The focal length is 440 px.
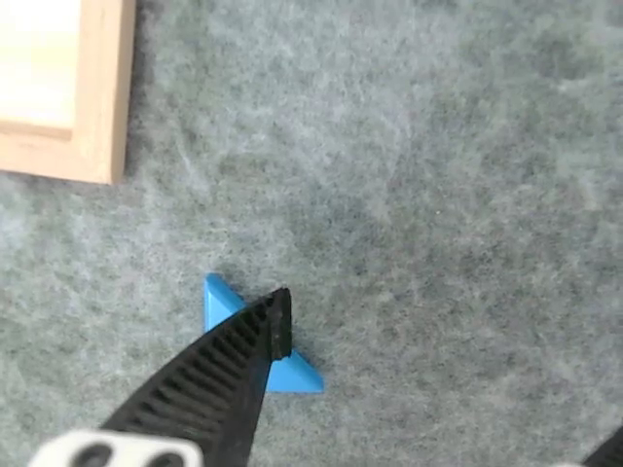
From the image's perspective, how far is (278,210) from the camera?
0.442 feet

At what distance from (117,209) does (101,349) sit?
4.6 centimetres

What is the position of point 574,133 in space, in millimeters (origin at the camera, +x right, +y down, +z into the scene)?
(80, -28, 132)

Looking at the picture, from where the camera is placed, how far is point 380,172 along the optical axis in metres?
0.133

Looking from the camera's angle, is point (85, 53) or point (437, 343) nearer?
point (85, 53)

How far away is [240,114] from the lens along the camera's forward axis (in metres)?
0.129

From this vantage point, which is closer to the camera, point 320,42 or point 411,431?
point 320,42

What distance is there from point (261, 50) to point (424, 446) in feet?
0.452

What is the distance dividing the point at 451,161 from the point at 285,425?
0.101 meters

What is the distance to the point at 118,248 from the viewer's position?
0.136 m

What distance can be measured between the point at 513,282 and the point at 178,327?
107 mm

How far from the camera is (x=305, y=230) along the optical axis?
13.6 cm

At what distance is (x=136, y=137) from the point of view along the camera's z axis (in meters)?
0.130

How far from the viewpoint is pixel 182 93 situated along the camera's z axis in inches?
5.03

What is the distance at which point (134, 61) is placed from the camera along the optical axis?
126 millimetres

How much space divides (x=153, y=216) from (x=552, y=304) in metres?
0.128

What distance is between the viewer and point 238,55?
0.414 ft

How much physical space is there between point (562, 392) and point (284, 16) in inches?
5.86

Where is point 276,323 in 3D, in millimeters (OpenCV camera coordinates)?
(-8, 24, 112)

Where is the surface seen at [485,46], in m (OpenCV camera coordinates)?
(0.051, -0.052, 0.127)
